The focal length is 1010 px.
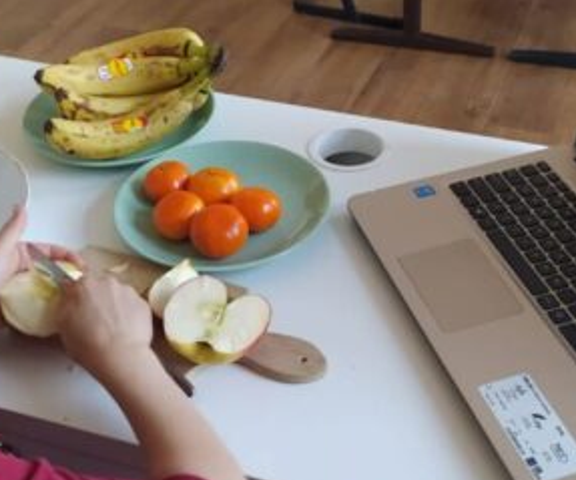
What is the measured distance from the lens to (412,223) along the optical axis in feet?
3.12

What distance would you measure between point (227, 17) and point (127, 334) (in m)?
2.21

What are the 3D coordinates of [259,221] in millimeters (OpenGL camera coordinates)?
(-27, 17, -968)

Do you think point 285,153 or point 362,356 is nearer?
point 362,356

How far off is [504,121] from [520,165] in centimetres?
147

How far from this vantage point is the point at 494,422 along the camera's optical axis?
2.46ft

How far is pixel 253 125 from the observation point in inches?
45.2

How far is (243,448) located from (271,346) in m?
0.10

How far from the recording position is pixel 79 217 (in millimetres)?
1031

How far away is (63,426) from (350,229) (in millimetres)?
334

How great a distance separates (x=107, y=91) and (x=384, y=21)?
68.6 inches

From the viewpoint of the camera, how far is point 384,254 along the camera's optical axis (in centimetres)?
92

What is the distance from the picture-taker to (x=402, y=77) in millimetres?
2615

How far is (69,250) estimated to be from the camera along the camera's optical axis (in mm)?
972

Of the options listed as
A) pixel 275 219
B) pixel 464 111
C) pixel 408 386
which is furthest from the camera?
pixel 464 111

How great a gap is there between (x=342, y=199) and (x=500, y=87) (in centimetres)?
165

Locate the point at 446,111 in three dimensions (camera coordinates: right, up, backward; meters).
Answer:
(0.39, 0.32, -2.49)

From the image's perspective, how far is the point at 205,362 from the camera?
0.84 meters

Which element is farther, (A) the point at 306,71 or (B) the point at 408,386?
(A) the point at 306,71

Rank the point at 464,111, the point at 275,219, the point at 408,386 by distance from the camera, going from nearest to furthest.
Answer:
the point at 408,386 < the point at 275,219 < the point at 464,111

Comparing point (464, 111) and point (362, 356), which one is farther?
point (464, 111)

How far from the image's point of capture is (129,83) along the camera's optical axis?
3.96 feet

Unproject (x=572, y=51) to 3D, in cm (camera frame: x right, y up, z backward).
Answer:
(76, 50, -269)
